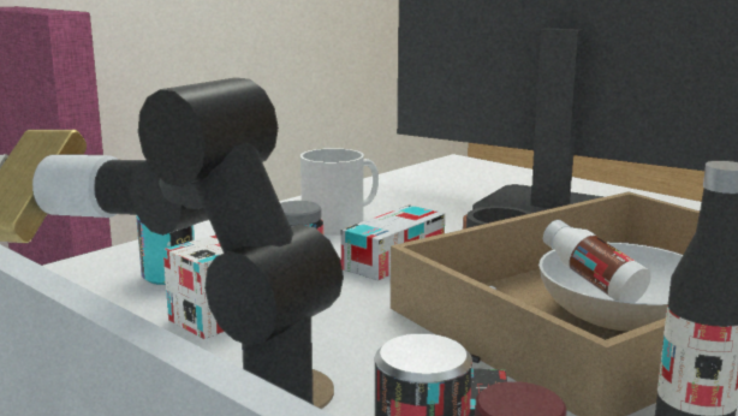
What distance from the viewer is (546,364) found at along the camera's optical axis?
2.395ft

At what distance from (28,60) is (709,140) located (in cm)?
194.7

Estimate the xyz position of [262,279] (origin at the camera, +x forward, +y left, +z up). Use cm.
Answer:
(45.4, 5.9, -4.0)

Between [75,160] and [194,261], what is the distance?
21.0cm

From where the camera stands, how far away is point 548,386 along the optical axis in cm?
73.2

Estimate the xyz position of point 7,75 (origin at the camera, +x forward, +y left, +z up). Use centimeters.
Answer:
(249.6, 110.1, 40.5)

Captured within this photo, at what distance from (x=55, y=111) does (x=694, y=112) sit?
70.77 inches

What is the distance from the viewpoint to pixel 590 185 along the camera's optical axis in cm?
143.6

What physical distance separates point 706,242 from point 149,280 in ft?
2.10

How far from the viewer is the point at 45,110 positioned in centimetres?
237.6

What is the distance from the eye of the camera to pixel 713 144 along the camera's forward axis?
1.15 m

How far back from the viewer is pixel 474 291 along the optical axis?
79.7 cm

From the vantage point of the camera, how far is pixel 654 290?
3.084 ft

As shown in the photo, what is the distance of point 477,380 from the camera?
71.3cm

